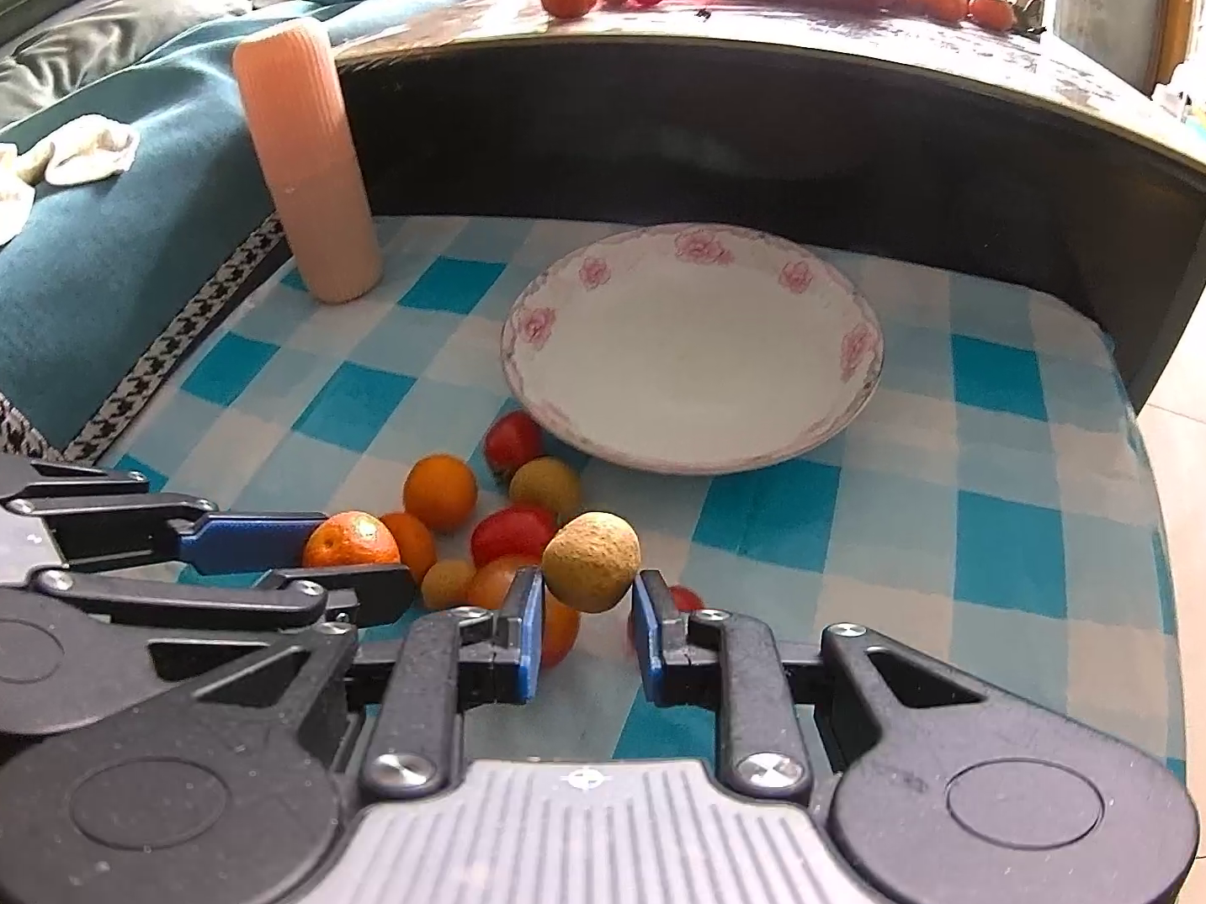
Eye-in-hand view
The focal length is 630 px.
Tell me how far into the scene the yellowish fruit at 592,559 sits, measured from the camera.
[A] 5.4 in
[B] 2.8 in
A
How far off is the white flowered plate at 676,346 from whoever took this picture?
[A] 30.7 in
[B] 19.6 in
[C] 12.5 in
C
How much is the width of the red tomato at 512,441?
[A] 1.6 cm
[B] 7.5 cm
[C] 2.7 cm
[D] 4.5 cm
C
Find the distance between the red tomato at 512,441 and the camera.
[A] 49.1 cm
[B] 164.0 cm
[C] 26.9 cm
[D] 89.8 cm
C
